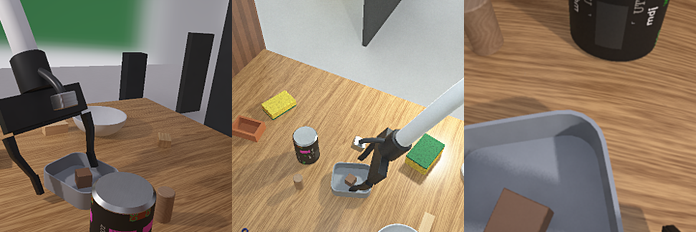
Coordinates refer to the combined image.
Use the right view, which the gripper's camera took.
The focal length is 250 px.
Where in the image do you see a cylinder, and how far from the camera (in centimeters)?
[479,22], 16.6 centimeters

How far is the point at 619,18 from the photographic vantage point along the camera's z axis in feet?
0.492

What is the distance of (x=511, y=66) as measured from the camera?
19.2 cm

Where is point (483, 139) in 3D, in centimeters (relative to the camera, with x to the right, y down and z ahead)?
(-5.9, 1.4, 14.7)

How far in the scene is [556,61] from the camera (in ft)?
0.635

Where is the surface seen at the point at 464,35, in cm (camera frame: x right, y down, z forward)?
(-10.7, -7.8, 21.3)

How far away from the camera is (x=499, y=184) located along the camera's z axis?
5.71 inches

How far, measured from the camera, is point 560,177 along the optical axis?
0.148 m

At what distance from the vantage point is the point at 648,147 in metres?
0.160

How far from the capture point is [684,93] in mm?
180

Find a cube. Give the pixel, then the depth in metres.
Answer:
[519, 222], 0.111 metres

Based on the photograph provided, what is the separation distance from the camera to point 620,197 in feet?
0.475

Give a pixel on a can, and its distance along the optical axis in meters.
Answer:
[619, 4], 0.140 meters
